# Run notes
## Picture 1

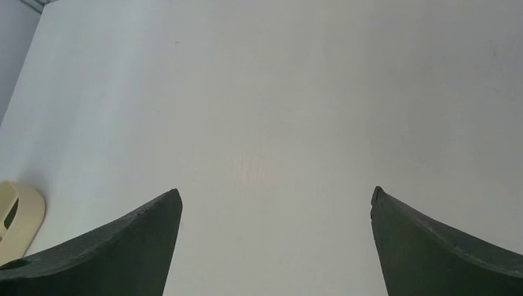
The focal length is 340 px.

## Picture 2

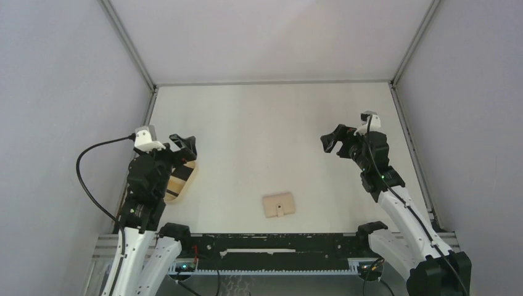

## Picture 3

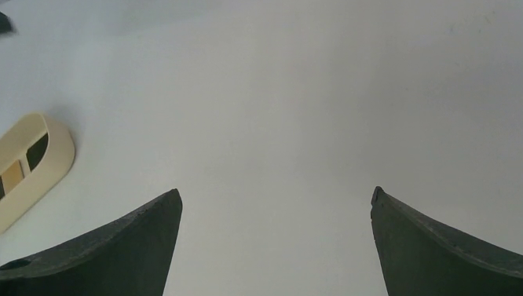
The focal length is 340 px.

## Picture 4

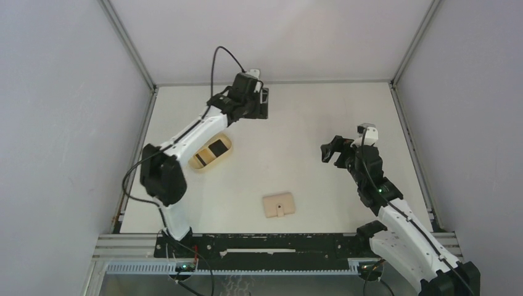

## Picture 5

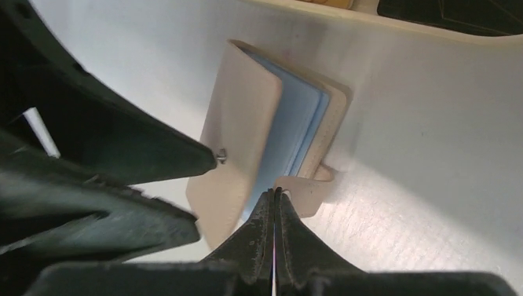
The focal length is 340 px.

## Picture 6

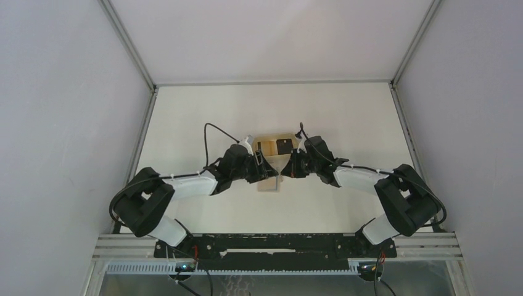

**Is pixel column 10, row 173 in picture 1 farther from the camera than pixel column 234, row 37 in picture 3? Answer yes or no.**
yes

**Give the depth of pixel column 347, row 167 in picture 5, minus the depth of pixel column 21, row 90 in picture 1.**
-54.0 cm

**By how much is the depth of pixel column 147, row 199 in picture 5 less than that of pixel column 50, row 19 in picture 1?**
62.7 cm

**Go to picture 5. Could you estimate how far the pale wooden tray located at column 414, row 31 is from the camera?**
roughly 10.9 cm

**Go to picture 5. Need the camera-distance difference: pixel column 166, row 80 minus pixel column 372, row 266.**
roughly 9.1 cm

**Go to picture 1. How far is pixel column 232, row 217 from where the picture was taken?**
roughly 37.5 cm

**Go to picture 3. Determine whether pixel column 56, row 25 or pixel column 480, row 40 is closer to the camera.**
pixel column 480, row 40

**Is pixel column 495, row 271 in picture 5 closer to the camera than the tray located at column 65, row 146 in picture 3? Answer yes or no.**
yes

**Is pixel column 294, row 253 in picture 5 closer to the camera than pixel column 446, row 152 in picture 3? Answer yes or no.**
yes

